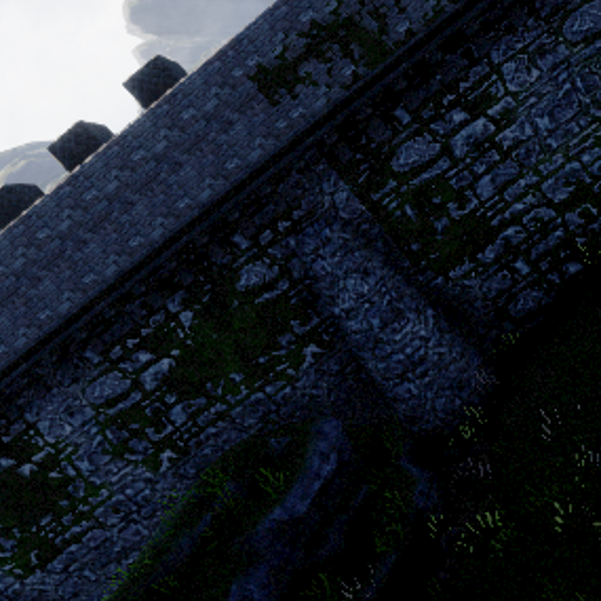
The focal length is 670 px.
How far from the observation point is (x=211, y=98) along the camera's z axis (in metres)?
14.6

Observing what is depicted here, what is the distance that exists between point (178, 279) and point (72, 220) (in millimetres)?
2881

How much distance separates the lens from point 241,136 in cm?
1499

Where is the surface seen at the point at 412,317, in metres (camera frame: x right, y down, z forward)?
(2.69, 0.32, 16.27)

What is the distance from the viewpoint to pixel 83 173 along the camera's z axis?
15509mm

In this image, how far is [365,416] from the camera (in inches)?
745

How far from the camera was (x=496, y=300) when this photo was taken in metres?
17.3

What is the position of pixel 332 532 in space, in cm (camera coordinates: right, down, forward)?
(72, 464, 1515)

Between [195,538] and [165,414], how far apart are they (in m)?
4.14

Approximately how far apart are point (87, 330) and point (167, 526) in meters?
5.06

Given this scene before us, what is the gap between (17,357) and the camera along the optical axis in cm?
1766

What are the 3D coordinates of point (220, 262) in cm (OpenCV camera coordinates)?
(-194, -103, 1698)

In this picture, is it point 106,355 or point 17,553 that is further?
point 17,553

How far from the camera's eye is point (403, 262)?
55.3ft

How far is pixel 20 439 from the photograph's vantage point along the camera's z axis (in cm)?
1946

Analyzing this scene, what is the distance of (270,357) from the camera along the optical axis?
18.2m

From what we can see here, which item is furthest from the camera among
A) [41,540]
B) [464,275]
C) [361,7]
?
[41,540]

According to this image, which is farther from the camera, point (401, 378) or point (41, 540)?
point (41, 540)

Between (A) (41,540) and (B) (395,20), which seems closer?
(B) (395,20)

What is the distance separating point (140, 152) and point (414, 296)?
7.28 metres

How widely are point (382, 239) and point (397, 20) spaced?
5357 millimetres

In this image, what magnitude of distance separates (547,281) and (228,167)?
8.49 m

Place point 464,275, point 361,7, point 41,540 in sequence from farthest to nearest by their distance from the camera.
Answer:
point 41,540 → point 464,275 → point 361,7
